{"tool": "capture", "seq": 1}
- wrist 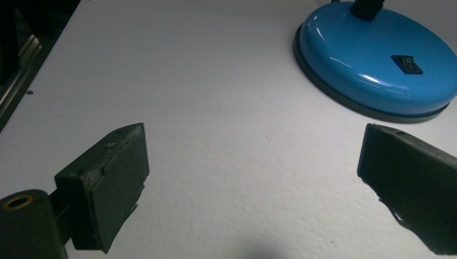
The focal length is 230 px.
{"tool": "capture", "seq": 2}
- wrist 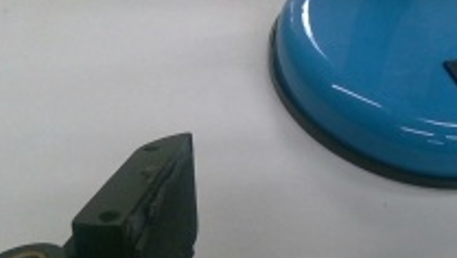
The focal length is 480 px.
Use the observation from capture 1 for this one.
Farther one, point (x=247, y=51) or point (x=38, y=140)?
point (x=247, y=51)
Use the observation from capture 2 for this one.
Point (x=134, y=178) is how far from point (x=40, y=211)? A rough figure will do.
approx. 0.10 m
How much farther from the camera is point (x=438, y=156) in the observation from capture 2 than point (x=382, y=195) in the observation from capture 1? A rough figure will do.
0.09 m
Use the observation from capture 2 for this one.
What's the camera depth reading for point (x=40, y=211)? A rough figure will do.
approx. 0.17 m
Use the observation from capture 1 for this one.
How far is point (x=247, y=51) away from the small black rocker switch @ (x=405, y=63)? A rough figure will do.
approx. 0.13 m
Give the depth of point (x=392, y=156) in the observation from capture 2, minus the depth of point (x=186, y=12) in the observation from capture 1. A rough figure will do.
-0.05 m
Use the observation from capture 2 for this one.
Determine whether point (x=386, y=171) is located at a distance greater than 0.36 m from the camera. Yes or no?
no
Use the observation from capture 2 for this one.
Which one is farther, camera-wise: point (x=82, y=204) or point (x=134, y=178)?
point (x=82, y=204)
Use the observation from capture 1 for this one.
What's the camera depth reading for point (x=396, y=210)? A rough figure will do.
approx. 0.07 m
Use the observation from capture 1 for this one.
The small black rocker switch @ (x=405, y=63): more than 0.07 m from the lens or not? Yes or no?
yes
